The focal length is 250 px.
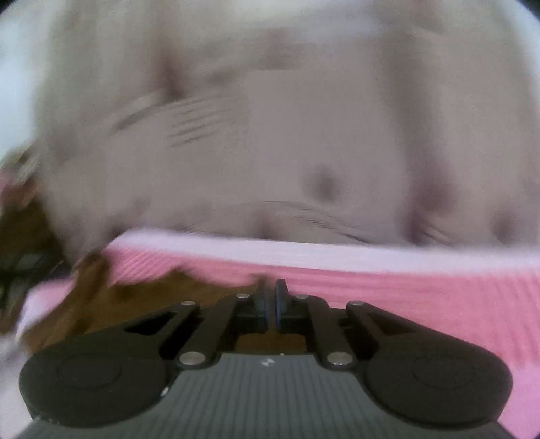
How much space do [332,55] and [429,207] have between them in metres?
0.254

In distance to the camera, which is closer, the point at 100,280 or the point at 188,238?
the point at 100,280

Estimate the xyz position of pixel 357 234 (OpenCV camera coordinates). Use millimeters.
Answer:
(151, 14, 395)

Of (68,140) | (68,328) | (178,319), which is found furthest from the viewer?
(68,140)

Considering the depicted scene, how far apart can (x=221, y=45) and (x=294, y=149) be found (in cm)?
22.7

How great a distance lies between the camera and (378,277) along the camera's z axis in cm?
31.2

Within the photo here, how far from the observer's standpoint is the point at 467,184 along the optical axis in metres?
0.251

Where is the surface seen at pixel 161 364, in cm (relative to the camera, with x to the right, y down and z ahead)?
(-2.6, 3.4, 5.2)

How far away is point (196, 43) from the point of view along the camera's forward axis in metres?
0.352

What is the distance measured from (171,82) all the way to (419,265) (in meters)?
0.496

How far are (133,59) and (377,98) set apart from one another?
0.543 meters

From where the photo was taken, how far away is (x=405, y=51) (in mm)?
224

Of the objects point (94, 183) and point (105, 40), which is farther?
point (94, 183)

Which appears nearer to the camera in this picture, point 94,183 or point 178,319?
point 178,319

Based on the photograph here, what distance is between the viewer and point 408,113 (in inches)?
10.72

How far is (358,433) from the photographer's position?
0.103 ft

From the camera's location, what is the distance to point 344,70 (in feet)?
0.948

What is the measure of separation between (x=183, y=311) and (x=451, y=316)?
278 mm

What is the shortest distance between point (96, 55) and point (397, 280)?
34.04 inches

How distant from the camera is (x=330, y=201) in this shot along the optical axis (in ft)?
1.292

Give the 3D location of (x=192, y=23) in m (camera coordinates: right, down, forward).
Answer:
(-0.133, -0.367, 0.333)

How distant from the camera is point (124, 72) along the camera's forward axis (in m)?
0.468

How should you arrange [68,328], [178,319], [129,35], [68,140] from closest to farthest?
[178,319]
[68,328]
[129,35]
[68,140]
